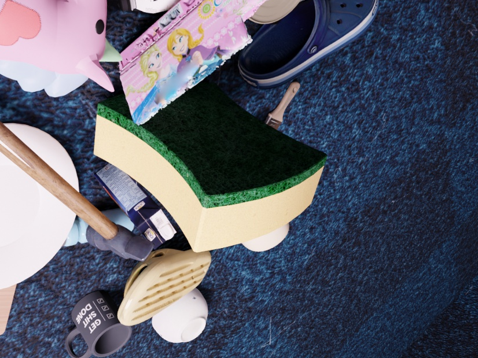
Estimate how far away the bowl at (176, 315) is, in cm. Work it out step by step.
Edges: (157, 333), (206, 301)
True span ≈ 11.3 cm
Span in the image = sqrt((206 - 157)^2 + (333 - 301)^2) = 59 px
Focal length ≈ 530 px
Distance from the camera = focal length * true span / span in the image = 530 * 11.3 / 59 = 101.5 cm
